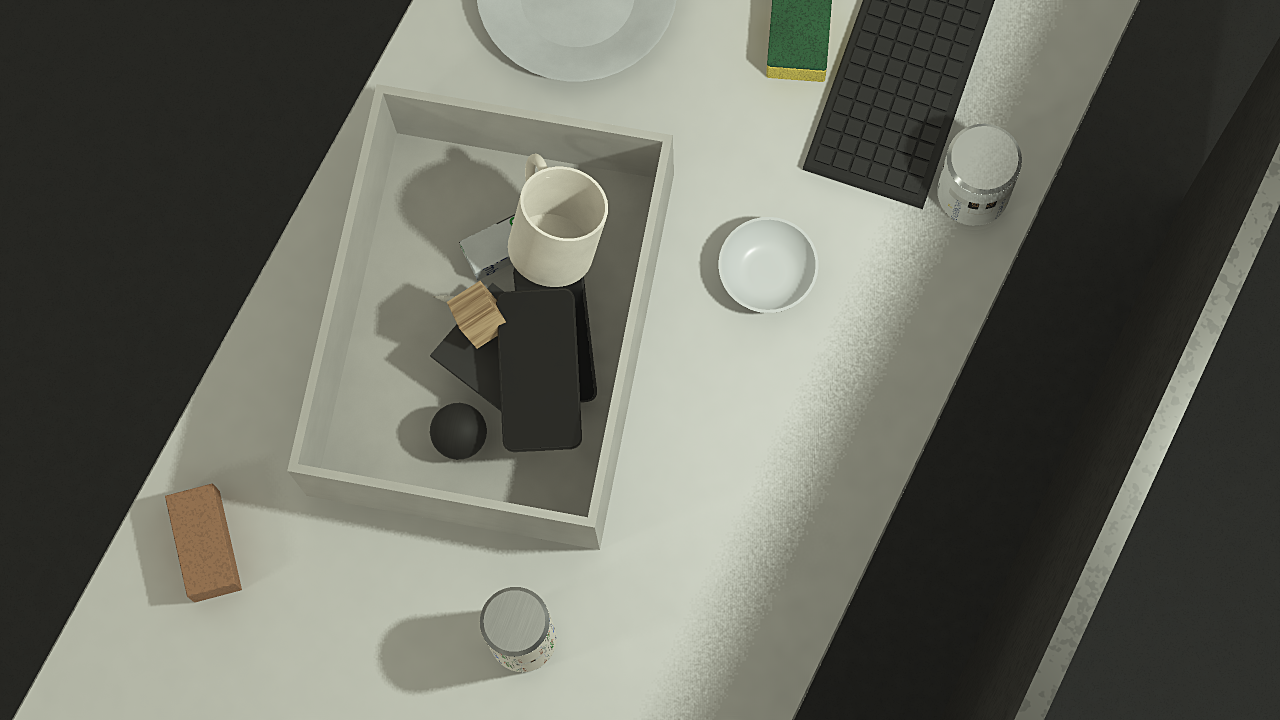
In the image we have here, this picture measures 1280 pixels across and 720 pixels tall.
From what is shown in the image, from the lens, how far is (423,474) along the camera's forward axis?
2.499 meters

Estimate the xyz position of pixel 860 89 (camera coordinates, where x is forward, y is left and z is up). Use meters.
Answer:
(2.576, -0.228, 0.280)

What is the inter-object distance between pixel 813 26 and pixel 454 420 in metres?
0.554

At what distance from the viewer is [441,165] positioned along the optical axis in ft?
8.466

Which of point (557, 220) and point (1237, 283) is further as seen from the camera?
point (557, 220)

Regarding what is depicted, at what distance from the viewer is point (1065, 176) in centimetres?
344.1

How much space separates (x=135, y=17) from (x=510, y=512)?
1.450 meters

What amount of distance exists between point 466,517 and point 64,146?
130.3 centimetres

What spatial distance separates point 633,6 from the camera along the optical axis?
8.591ft

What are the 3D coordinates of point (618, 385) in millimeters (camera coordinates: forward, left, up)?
(2396, 21, -25)

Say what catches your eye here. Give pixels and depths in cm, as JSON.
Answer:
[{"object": "bowl", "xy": [768, 264], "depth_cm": 254.4}, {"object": "phone", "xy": [539, 370], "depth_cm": 244.0}]

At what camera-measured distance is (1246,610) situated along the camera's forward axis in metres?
3.284

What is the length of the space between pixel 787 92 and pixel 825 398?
33.0cm

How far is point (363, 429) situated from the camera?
2512 mm

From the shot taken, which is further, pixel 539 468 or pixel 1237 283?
pixel 539 468

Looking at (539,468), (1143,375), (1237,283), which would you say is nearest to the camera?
(1237,283)

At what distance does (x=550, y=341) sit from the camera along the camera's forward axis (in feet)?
8.026

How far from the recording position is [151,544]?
249.1 cm
